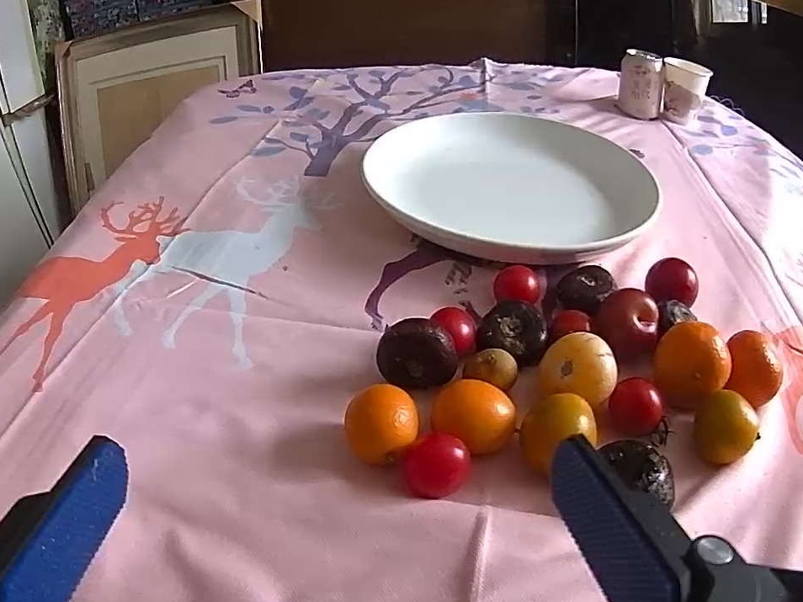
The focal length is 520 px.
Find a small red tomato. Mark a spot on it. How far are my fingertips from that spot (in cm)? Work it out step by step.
Where the fingertips would meet: at (336, 433), depth ≈ 13.1 cm
Small red tomato: at (436, 466), depth ≈ 20.9 cm
Ahead = object depth - fingertip depth = 20.9 - 13.1 = 7.8 cm
Right of the fingertips ≈ 4.2 cm
Down from the fingertips ≈ 3.7 cm
Straight-line distance = √(ahead² + right² + down²) = √(7.8² + 4.2² + 3.7²) = 9.6 cm
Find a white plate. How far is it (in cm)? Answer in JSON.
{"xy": [492, 185], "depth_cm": 44.2}
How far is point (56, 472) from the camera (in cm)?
22.7
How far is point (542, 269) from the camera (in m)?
0.343
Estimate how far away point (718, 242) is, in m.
0.360
